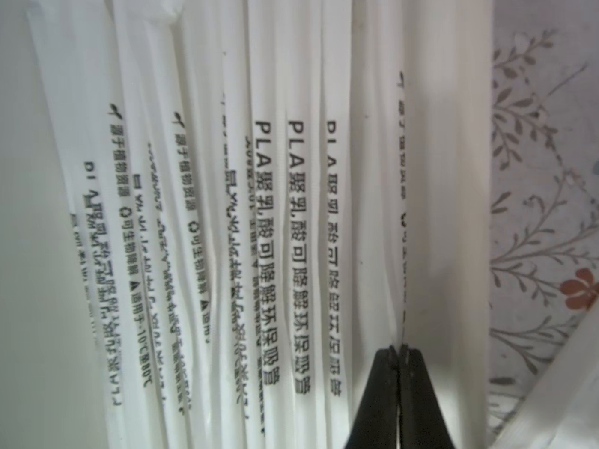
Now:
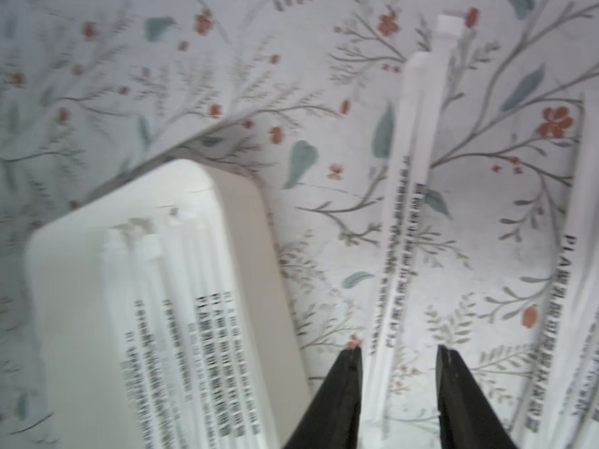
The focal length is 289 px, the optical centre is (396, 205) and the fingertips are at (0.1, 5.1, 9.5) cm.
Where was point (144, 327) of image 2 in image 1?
[122, 159]
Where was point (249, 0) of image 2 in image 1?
out of view
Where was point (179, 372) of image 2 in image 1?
[190, 257]
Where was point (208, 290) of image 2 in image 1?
[280, 110]
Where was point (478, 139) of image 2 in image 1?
out of view
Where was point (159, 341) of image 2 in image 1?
[154, 192]
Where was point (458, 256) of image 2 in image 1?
out of view
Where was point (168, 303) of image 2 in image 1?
[179, 121]
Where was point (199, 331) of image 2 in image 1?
[247, 189]
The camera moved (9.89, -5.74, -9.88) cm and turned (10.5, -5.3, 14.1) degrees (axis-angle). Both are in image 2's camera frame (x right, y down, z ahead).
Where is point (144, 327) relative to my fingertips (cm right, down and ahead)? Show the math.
Same point in image 1: (122, 159)
Lens distortion: small, but non-square pixels can throw off triangulation
Depth: about 23.2 cm
Right of the camera: about -20.4 cm
Down from the camera: about 9.2 cm
Offset = (right, down, depth) - fingertips = (-20.4, 9.2, 23.2) - (0.1, 5.1, 9.5) = (-20.5, 4.1, 13.7) cm
Is that point where the fingertips would close? no
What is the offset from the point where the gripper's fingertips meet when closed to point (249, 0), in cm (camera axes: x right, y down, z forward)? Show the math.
Same point in image 1: out of view, so can't triangulate
Depth: about 19.7 cm
Right of the camera: about -10.0 cm
Down from the camera: about -13.1 cm
Offset = (right, down, depth) - fingertips = (-10.0, -13.1, 19.7) - (0.1, 5.1, 9.5) = (-10.1, -18.2, 10.2) cm
Is that point where the fingertips would close? no
